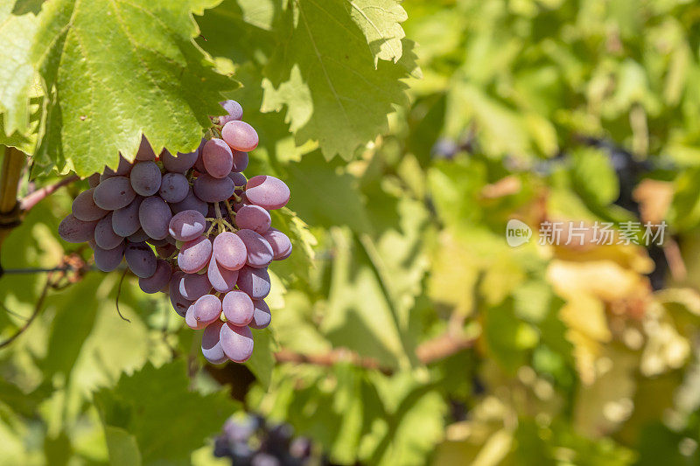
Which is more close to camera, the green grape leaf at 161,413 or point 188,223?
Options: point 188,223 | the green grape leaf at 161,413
point 188,223
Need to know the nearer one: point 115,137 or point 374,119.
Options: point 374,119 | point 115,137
point 115,137
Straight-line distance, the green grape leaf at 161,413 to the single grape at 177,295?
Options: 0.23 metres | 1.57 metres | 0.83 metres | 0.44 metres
0.23 metres
